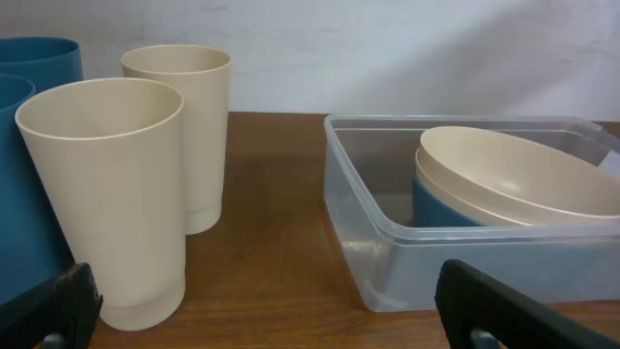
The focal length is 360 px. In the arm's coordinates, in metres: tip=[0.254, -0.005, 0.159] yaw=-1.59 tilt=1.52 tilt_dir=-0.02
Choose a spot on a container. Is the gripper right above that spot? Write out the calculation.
Container: pixel (556, 262)
Going straight down, the gripper lands: below the image
Gap right in the image ≈ 0.217 m
Gap up in the image ≈ 0.122 m
Image right, in the arm's axes = (cos(yaw), sin(yaw)) = (cos(-1.59), sin(-1.59)) = (-0.019, -1.000)
Image up, in the arm's axes = (-sin(yaw), cos(yaw)) = (1.000, -0.019)
Move = gap right * image right + gap up * image up = 0.217 * (-0.019, -1.000) + 0.122 * (1.000, -0.019) = (0.118, -0.219) m
New position = tip + move = (0.254, -0.005) + (0.118, -0.219) = (0.372, -0.224) m
Length of the move = sqrt(0.118^2 + (-0.219)^2) = 0.249 m
Lined up (within 0.02 m)? 0.249 >= 0.02, so no
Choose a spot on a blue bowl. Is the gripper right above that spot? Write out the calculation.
Blue bowl: pixel (434, 214)
Going straight down, the gripper lands: below the image
Gap right in the image ≈ 0.154 m
Gap up in the image ≈ 0.185 m
Image right, in the arm's axes = (cos(yaw), sin(yaw)) = (cos(-1.59), sin(-1.59)) = (-0.019, -1.000)
Image up, in the arm's axes = (-sin(yaw), cos(yaw)) = (1.000, -0.019)
Move = gap right * image right + gap up * image up = 0.154 * (-0.019, -1.000) + 0.185 * (1.000, -0.019) = (0.182, -0.158) m
New position = tip + move = (0.254, -0.005) + (0.182, -0.158) = (0.436, -0.163) m
Length of the move = sqrt(0.182^2 + (-0.158)^2) = 0.241 m
Lined up (within 0.02 m)? 0.241 >= 0.02, so no
